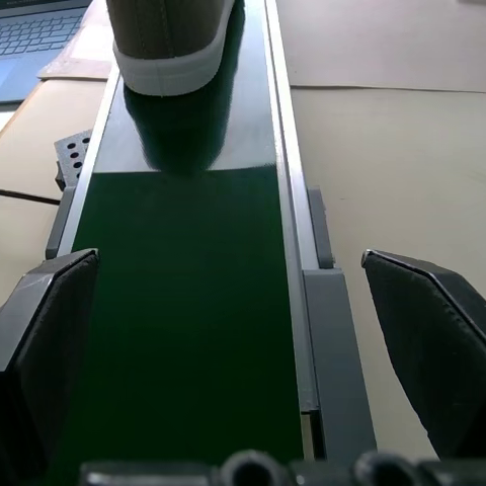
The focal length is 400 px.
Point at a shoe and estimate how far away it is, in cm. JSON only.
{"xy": [169, 41], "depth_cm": 19.7}
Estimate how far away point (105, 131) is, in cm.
21.7
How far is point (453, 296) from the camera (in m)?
0.071
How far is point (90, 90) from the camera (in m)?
0.346
